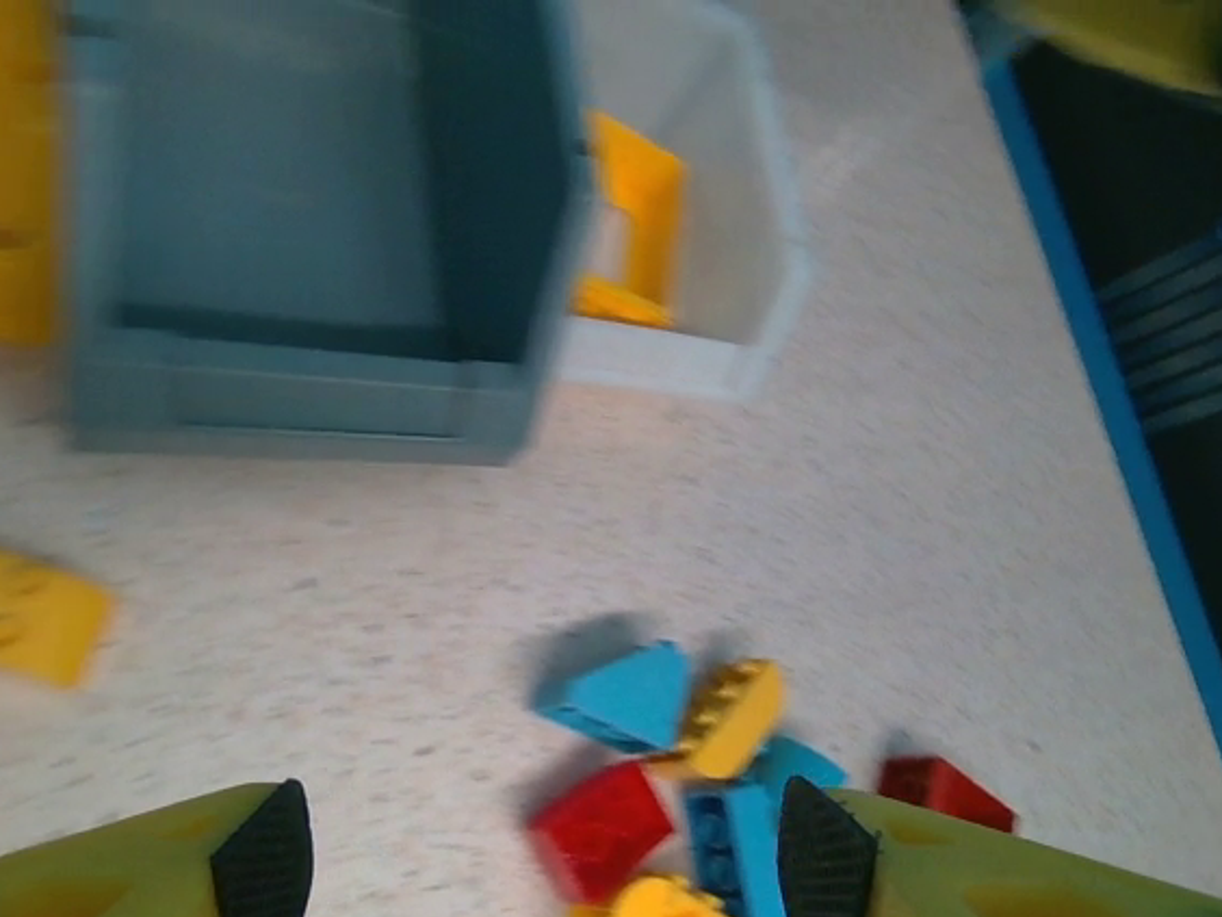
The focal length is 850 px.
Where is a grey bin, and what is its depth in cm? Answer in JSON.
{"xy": [295, 410], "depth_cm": 26.9}
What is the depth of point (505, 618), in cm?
33.8
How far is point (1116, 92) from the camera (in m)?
0.648
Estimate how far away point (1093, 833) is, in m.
0.465
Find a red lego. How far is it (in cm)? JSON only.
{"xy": [601, 829], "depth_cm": 30.7}
